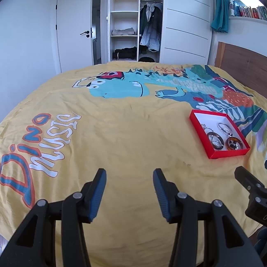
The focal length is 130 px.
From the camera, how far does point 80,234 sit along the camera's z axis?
0.042 meters

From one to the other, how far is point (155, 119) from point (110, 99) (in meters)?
0.224

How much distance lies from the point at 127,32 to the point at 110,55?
0.423 m

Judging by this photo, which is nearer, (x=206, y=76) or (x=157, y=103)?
(x=157, y=103)

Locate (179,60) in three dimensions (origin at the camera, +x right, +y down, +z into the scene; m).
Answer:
(0.625, -0.994, 1.416)

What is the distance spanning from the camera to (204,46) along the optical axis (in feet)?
4.079

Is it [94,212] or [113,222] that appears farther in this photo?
[113,222]

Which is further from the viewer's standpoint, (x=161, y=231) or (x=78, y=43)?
(x=78, y=43)

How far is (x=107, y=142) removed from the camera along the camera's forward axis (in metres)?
0.358

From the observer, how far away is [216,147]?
34.5cm

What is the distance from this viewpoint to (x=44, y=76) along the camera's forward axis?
157.0 cm

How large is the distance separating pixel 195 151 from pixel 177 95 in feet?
1.193

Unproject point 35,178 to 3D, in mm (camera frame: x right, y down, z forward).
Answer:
(-246, 112, 232)

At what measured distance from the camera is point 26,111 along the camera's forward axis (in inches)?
19.35

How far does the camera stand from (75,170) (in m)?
0.276

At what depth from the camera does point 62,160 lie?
29.0 centimetres

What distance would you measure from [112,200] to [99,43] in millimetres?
2260
